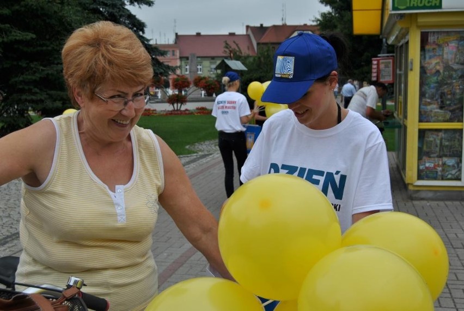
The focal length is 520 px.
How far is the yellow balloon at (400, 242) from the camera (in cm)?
162.7
